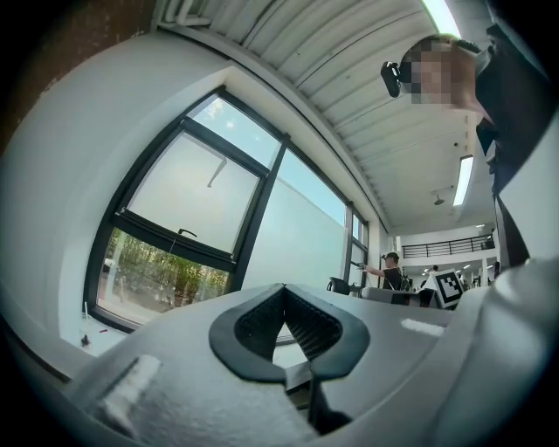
I'd like to know the distance between point (400, 225) and the point at (189, 196). Tell me briefly.
Just about 4.465 meters.

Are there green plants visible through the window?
Yes, green plants can be seen outside through the lower part of the window.

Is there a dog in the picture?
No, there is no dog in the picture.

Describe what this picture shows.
A wide-angle view from a gripper with dark jaws shows a bright room with large dark-framed windows, a white ceiling with strip lights, and people in the room, one of them close by on the right.

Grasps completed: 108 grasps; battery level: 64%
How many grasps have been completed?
108 grasps have been completed.

